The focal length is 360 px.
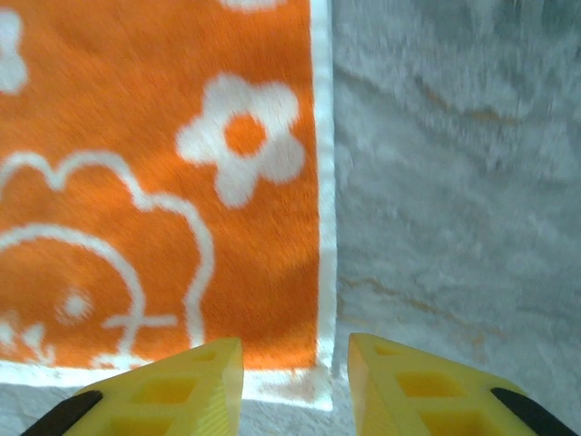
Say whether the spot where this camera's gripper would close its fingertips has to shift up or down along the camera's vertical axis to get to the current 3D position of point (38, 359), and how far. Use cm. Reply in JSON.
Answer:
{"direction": "down", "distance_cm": 2.6}

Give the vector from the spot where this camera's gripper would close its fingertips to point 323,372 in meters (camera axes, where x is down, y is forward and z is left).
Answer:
(0.022, 0.039, -0.011)

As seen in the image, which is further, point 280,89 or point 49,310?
point 49,310

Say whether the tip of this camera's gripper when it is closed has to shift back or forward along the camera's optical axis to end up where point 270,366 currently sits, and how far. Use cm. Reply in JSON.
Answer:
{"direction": "forward", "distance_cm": 4.0}

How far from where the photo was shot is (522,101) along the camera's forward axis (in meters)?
0.122

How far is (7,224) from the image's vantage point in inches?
6.38

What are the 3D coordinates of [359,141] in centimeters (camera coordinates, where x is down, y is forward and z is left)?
(-2.9, 13.5, -2.6)

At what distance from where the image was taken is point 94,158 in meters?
0.150

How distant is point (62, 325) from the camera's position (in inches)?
5.98

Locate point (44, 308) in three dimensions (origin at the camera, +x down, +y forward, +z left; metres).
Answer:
(0.040, 0.155, 0.109)

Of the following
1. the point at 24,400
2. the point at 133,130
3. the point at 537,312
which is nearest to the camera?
the point at 537,312

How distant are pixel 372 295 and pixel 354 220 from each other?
1.17 inches

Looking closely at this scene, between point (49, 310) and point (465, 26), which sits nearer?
point (465, 26)

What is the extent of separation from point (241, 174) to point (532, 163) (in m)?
0.104

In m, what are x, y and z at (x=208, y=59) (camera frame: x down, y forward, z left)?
(-0.062, 0.138, 0.033)

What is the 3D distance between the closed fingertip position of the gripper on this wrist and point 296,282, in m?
0.041

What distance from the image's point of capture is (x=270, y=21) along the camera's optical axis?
13.4cm

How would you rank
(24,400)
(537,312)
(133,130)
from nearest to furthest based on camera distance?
(537,312), (133,130), (24,400)

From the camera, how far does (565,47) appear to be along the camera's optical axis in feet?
0.387

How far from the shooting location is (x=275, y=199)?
0.445 feet

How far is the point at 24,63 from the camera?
0.159m

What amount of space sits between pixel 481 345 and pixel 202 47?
15.4 centimetres

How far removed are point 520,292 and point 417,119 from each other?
0.072 m

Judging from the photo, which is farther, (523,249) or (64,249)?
(64,249)

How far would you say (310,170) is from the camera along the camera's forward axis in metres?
0.133

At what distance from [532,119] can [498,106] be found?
12 mm

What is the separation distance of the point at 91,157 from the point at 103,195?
0.018 m
